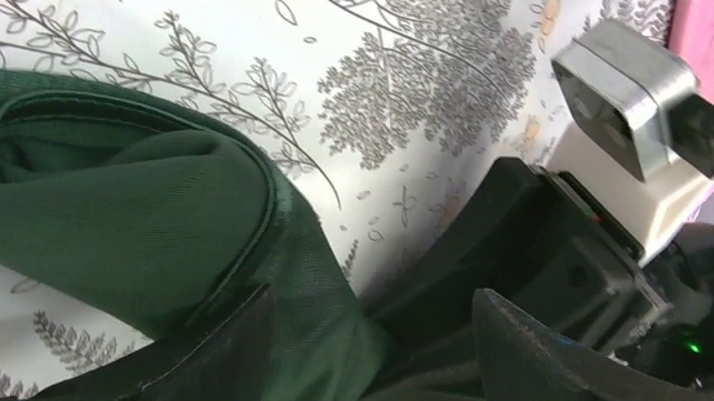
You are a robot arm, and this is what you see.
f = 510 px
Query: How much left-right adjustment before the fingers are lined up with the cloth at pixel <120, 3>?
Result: 54 mm left.
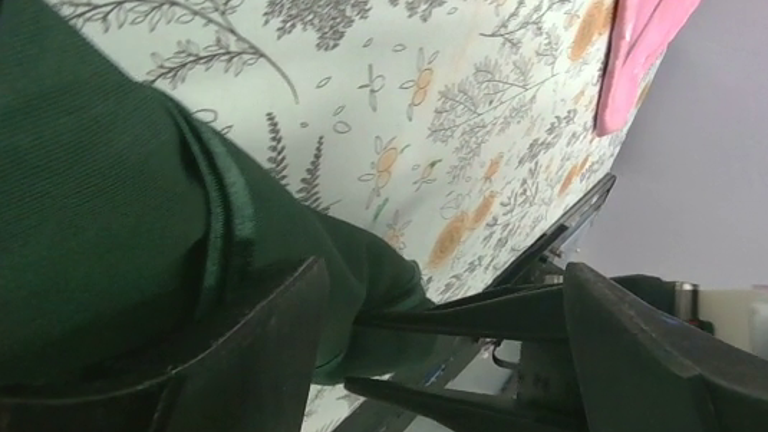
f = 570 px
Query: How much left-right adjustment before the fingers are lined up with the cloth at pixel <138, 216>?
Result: 53 mm left.
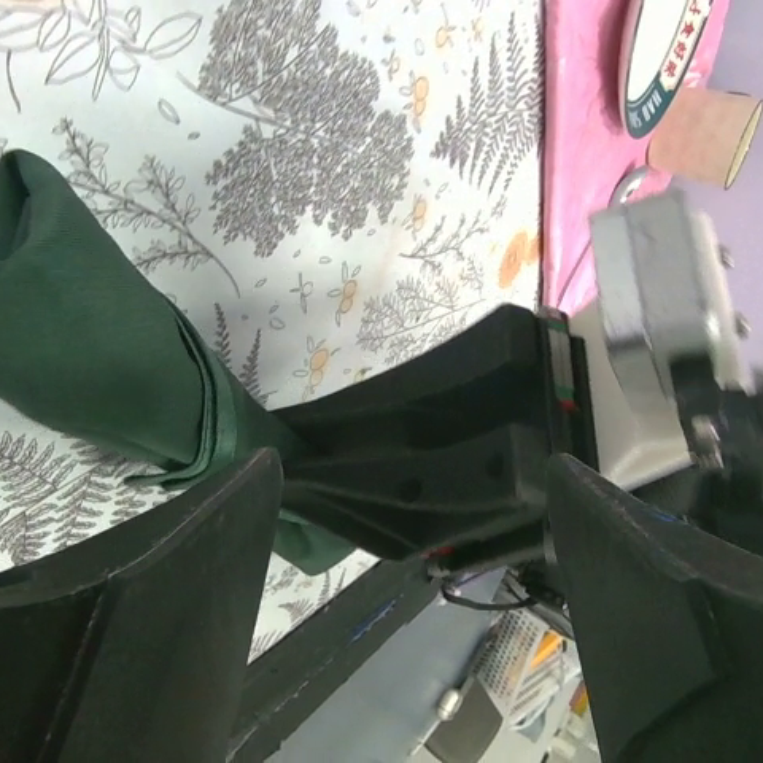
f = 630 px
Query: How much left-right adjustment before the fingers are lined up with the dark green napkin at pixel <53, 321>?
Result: 80 mm left.
